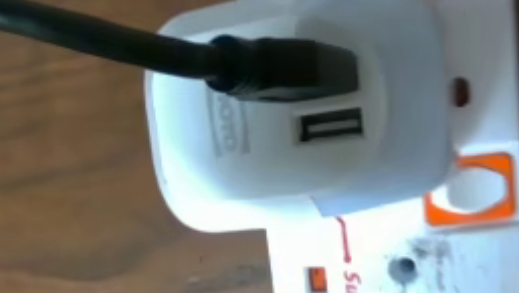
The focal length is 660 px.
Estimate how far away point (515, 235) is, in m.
0.157
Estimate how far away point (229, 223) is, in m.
0.149
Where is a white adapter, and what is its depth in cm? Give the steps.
Position in the image: (265, 164)
Edges: (151, 128), (446, 84)
Size in the image = √((446 - 151)² + (128 - 84)²) = 298 px
Real size ≈ 6.5 cm
Distance from the camera = focal length · real size / size in the image = 660 · 6.5 / 298 = 14.4 cm
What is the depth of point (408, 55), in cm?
12.4
